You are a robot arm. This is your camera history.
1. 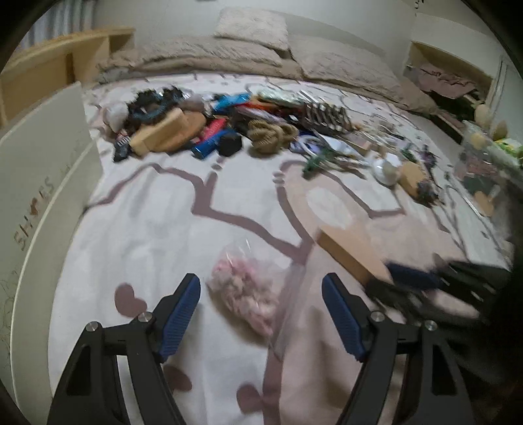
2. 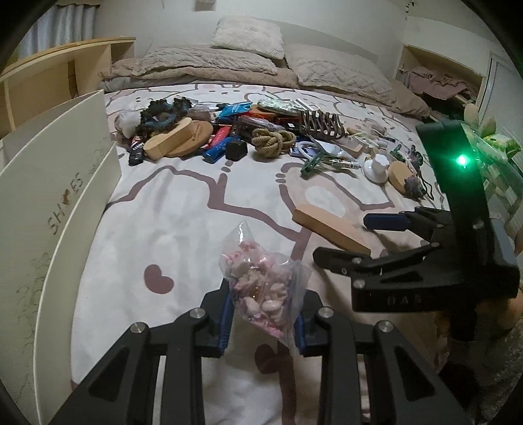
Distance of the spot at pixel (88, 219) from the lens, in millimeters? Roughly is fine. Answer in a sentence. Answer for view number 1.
The spot at pixel (88, 219) sits about 147 millimeters away.
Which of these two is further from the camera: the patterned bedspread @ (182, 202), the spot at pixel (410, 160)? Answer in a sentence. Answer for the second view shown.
The spot at pixel (410, 160) is more distant.
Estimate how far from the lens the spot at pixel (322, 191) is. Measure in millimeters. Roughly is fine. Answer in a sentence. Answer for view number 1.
It's 226 millimeters away.
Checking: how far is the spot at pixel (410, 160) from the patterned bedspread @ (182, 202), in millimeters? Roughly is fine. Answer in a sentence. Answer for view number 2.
I get 419 millimeters.
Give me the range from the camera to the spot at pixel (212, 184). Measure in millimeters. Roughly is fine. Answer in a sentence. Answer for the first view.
Its depth is about 209 millimeters.
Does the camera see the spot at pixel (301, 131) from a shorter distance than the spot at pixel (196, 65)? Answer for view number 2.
yes
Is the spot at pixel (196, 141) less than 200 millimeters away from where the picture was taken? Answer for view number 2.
no
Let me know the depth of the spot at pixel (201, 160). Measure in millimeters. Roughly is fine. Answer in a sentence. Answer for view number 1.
That's 239 millimeters.
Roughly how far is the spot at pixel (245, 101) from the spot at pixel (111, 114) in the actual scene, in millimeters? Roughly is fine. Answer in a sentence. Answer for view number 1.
It comes to 248 millimeters.
